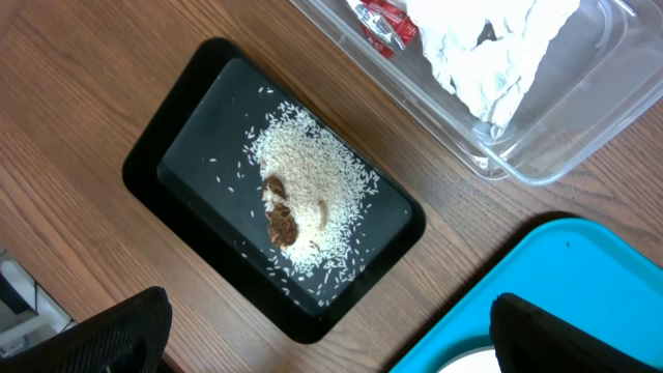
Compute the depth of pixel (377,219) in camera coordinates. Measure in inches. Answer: 13.4 inches
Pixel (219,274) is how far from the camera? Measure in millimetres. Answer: 351 millimetres
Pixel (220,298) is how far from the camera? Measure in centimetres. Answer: 38.9 centimetres
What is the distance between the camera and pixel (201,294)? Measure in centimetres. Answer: 39.3 centimetres
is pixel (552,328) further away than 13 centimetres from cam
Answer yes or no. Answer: no
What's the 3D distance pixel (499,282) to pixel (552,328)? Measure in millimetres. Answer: 286 millimetres
